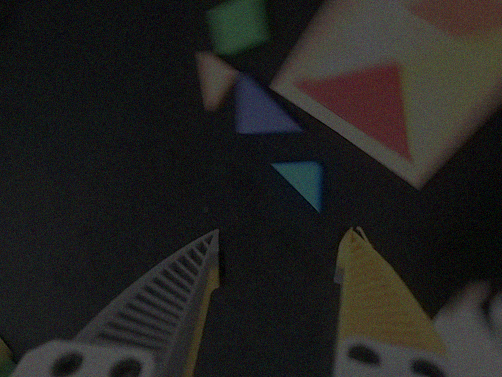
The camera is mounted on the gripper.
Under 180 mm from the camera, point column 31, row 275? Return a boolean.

False

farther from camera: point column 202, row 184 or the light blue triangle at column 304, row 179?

Point column 202, row 184.

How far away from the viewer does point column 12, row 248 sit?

~435 mm.

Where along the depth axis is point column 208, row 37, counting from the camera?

~288 mm.

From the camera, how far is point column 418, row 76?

~224 mm.

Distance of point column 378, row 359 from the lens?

~72 mm.

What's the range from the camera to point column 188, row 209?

~316 mm.

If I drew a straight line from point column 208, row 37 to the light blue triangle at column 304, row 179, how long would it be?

~139 mm.

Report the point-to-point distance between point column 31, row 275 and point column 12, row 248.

~44 mm.

